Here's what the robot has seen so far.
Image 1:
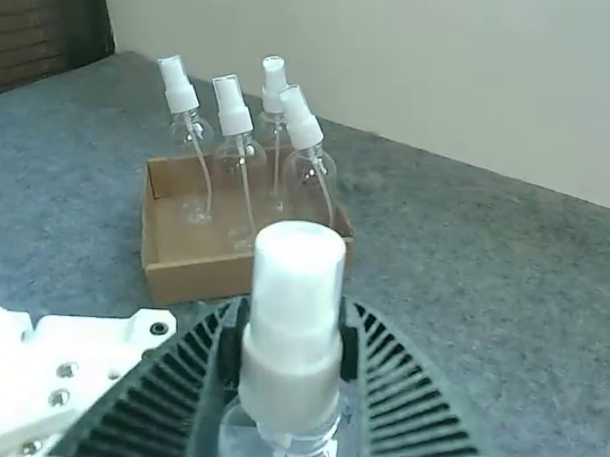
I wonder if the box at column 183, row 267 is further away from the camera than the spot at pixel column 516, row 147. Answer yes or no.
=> no
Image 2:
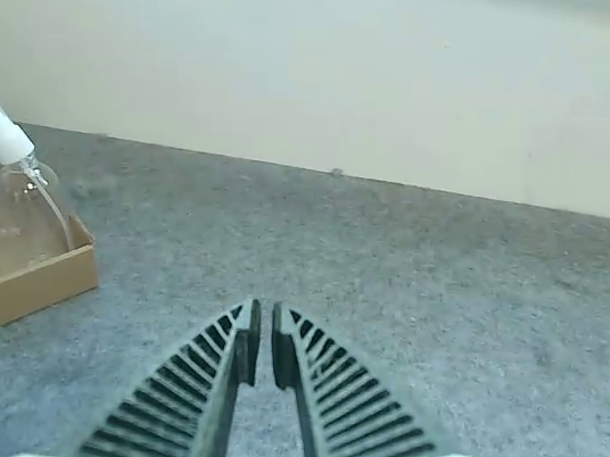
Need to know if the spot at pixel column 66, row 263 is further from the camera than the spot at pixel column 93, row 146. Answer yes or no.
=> no
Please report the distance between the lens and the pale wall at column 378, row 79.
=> roughly 48.6 cm
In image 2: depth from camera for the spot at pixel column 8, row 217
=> roughly 42.0 cm
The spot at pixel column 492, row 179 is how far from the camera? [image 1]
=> roughly 50.7 cm
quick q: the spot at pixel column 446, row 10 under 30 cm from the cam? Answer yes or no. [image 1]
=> no
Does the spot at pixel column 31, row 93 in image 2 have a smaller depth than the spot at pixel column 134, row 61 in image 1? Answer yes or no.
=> yes
